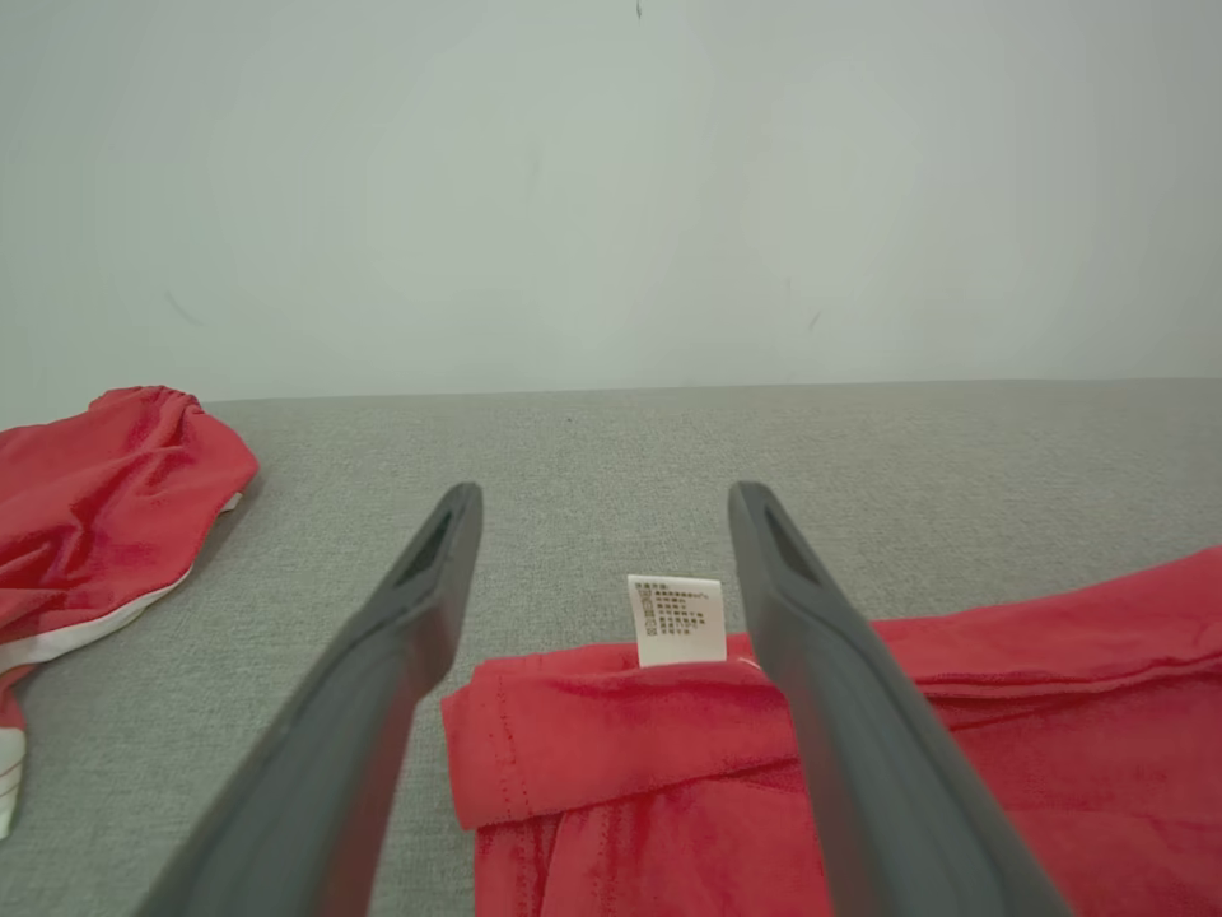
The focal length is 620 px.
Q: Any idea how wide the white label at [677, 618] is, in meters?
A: Just about 0.025 m.
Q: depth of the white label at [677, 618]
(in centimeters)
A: That's 17.4 cm.
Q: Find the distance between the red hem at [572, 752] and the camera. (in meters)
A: 0.165 m or so.
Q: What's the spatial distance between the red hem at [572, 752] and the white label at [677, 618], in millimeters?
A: roughly 45 mm
